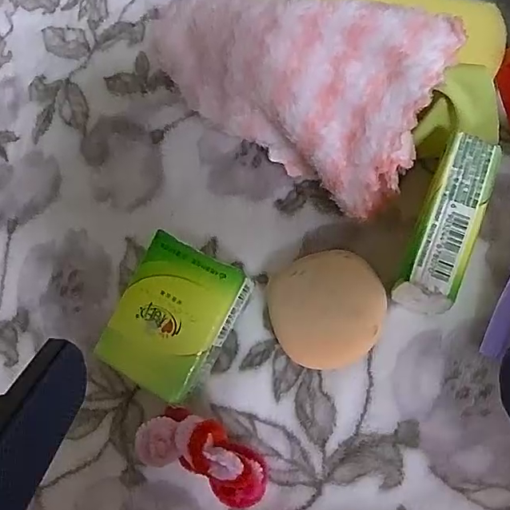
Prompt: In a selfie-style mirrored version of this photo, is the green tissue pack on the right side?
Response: no

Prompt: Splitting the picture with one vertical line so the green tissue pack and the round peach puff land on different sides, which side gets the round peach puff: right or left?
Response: left

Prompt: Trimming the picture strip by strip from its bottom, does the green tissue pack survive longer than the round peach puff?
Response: yes

